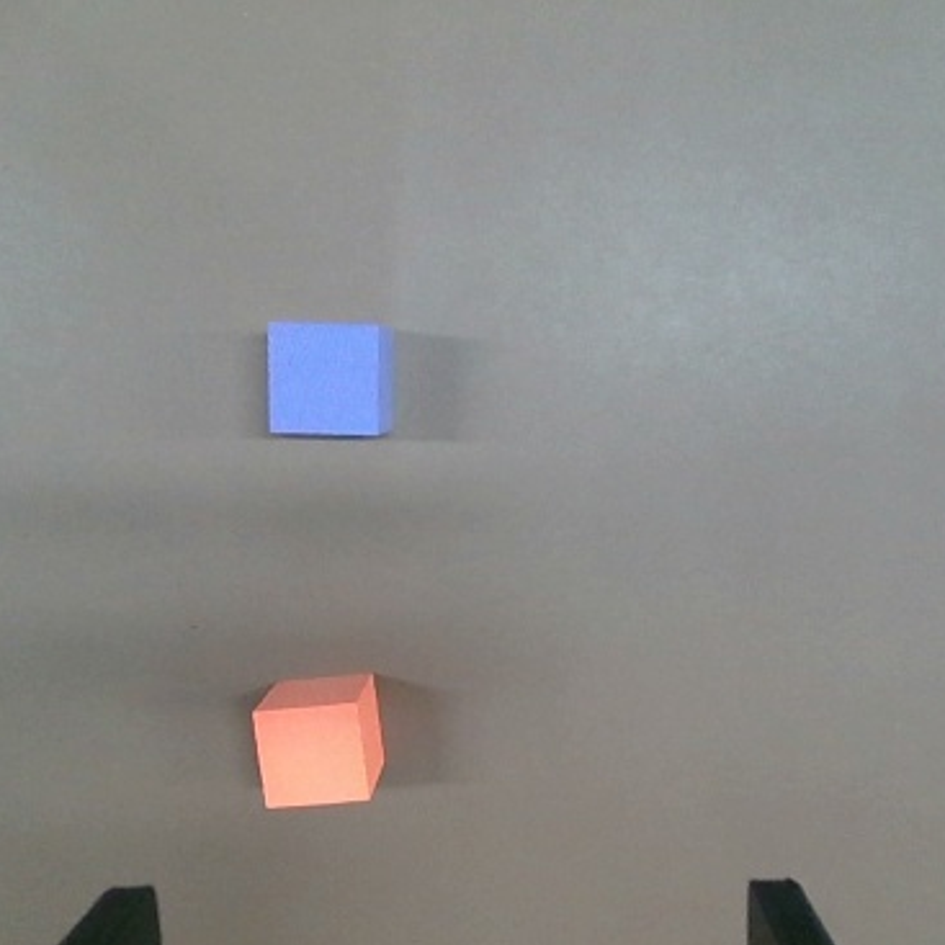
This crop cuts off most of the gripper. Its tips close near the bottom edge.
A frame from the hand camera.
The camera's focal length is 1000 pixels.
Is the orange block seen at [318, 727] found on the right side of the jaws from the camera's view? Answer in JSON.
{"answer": false}
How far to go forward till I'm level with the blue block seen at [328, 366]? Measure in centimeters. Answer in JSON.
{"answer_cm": 39.1}
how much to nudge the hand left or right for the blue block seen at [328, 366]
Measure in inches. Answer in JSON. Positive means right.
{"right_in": -3.5}
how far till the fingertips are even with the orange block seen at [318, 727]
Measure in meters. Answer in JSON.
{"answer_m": 0.406}
